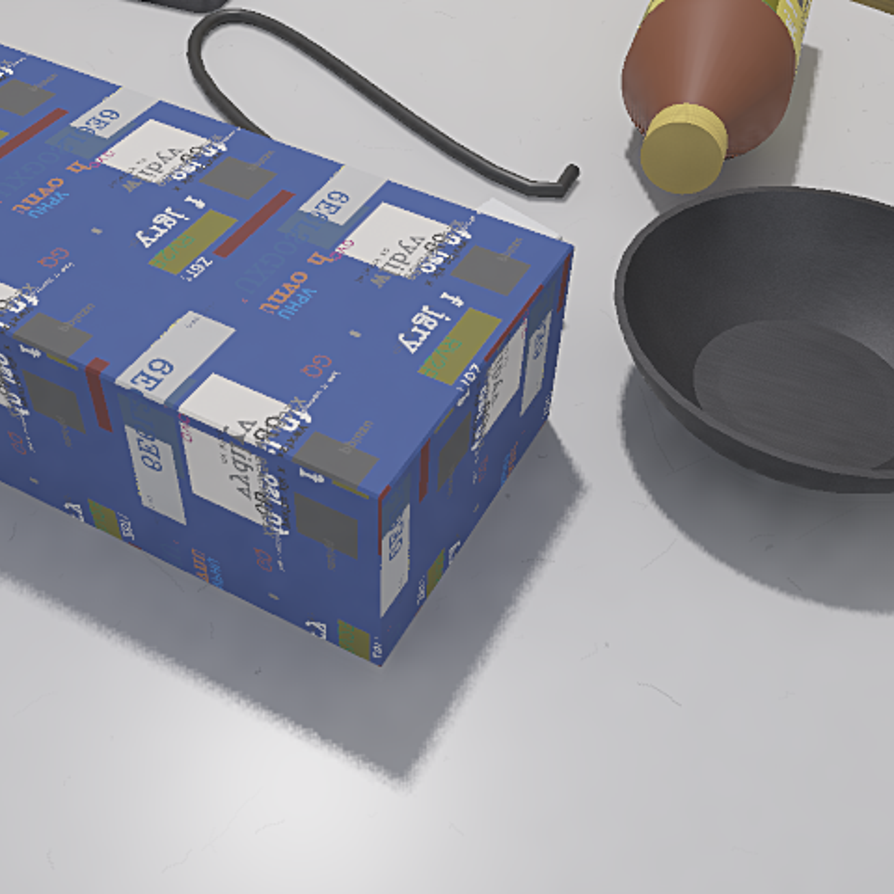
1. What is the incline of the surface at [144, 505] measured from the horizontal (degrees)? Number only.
90
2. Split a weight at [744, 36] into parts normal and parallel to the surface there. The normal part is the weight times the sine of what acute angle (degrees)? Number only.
54
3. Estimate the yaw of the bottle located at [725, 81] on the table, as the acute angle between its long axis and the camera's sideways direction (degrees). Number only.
72
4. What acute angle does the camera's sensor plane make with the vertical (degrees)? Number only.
47
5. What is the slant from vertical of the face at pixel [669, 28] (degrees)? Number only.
44
